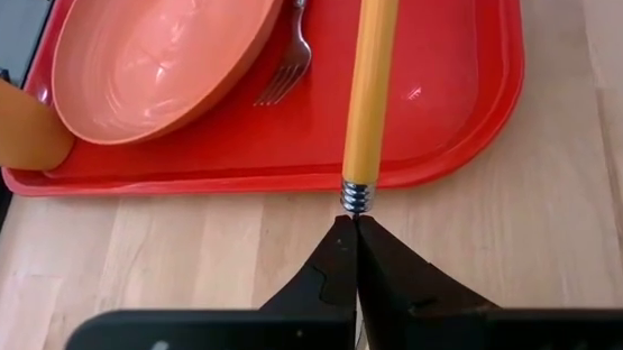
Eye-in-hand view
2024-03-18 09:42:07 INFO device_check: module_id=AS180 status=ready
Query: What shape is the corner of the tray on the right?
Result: The corner of the tray is rounded.
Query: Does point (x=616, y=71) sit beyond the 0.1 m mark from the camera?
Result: yes
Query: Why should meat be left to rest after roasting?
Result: Resting lets the juices settle back into the meat, so it stays moist when carved.
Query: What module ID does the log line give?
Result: The module ID is AS180.
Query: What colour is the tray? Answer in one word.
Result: Red
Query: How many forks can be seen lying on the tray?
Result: Just one
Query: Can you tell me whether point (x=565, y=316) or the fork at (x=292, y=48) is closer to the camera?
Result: In the comparison between point (x=565, y=316) and the fork at (x=292, y=48), the closer to the camera is point (x=565, y=316).
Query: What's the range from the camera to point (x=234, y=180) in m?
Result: Relative to the camera, point (x=234, y=180) sits at a depth of 0.233 m.
